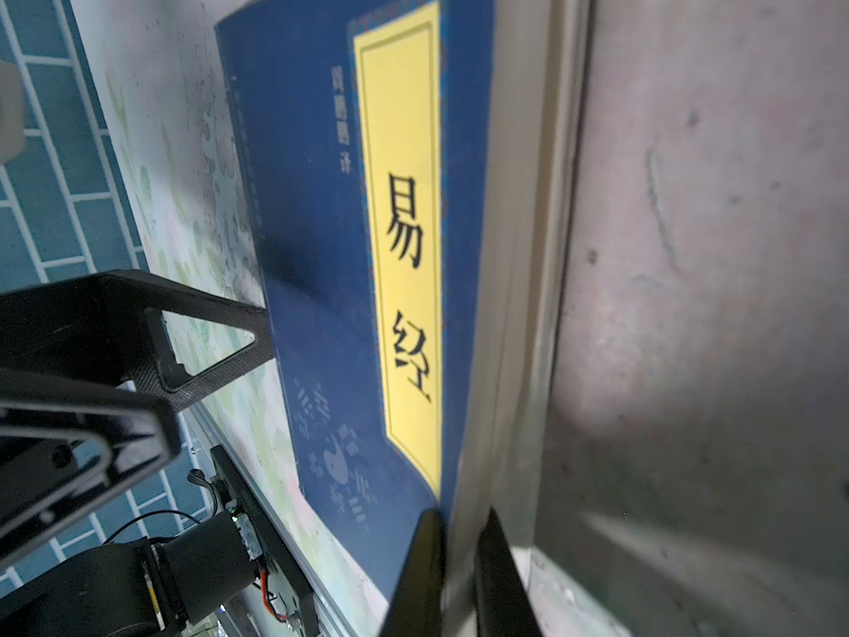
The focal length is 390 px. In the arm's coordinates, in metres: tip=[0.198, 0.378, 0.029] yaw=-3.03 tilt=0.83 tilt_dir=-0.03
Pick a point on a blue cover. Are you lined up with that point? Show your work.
Blue cover: at (287, 37)
Where the gripper would land if it went straight down: (486, 497)
Gap right in the picture ≈ -0.059 m
Gap up in the picture ≈ 0.103 m
Picture right, in the arm's axes = (cos(yaw), sin(yaw)) = (cos(-3.03), sin(-3.03)) = (-0.994, -0.111)
Picture up, in the arm's axes = (-sin(yaw), cos(yaw)) = (0.111, -0.994)
Move = gap right * picture right + gap up * picture up = -0.059 * (-0.994, -0.111) + 0.103 * (0.111, -0.994) = (0.070, -0.096) m
New position = tip + move = (0.198, 0.378) + (0.070, -0.096) = (0.268, 0.282) m
Length of the move = sqrt(0.070^2 + (-0.096)^2) = 0.119 m
Lined up (within 0.02 m)? 0.119 >= 0.02, so no
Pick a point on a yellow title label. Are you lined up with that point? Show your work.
Yellow title label: at (399, 47)
Where the gripper would land if it went straight down: (486, 497)
Gap right in the picture ≈ -0.013 m
Gap up in the picture ≈ 0.095 m
Picture right, in the arm's axes = (cos(yaw), sin(yaw)) = (cos(-3.03), sin(-3.03)) = (-0.994, -0.111)
Picture up, in the arm's axes = (-sin(yaw), cos(yaw)) = (0.111, -0.994)
Move = gap right * picture right + gap up * picture up = -0.013 * (-0.994, -0.111) + 0.095 * (0.111, -0.994) = (0.023, -0.093) m
New position = tip + move = (0.198, 0.378) + (0.023, -0.093) = (0.221, 0.285) m
Length of the move = sqrt(0.023^2 + (-0.093)^2) = 0.096 m
Lined up (within 0.02 m)? 0.096 >= 0.02, so no
